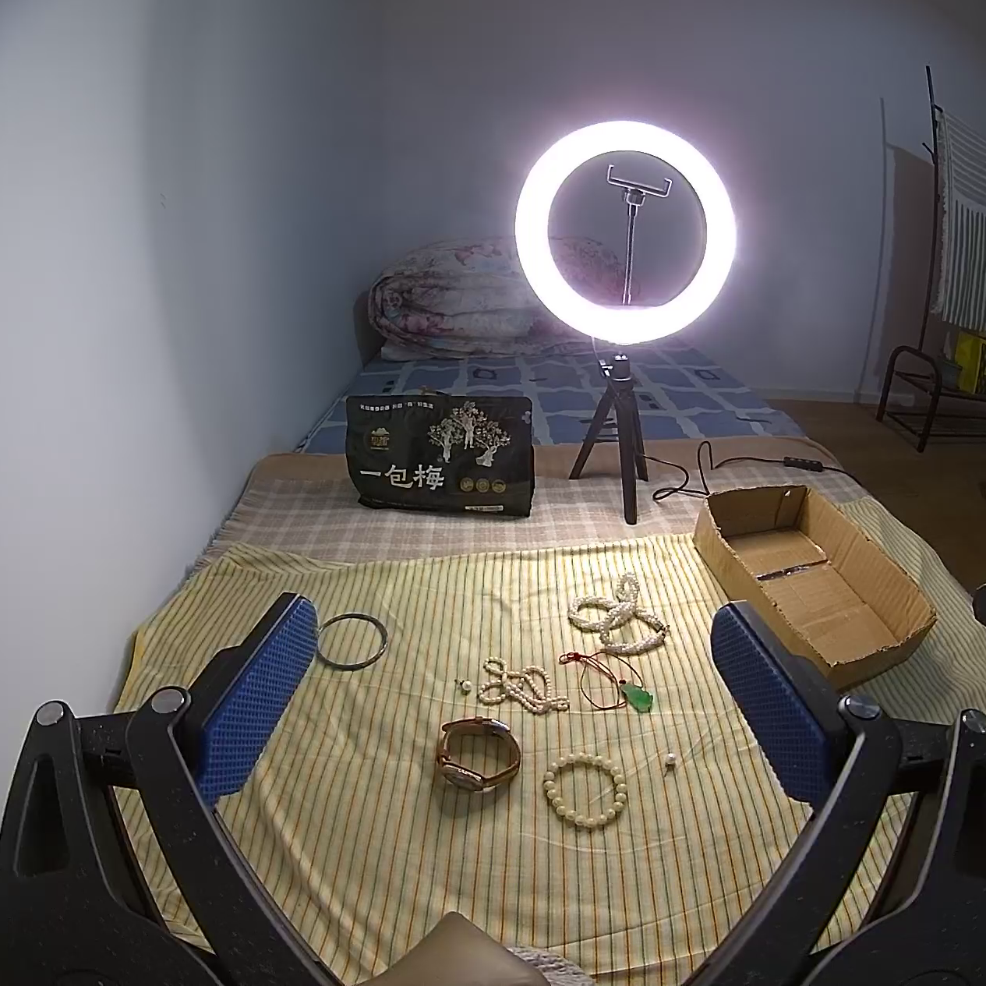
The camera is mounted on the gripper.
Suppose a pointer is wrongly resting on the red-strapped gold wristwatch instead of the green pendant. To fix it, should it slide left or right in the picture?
Right

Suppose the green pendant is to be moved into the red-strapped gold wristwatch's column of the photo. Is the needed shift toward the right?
No

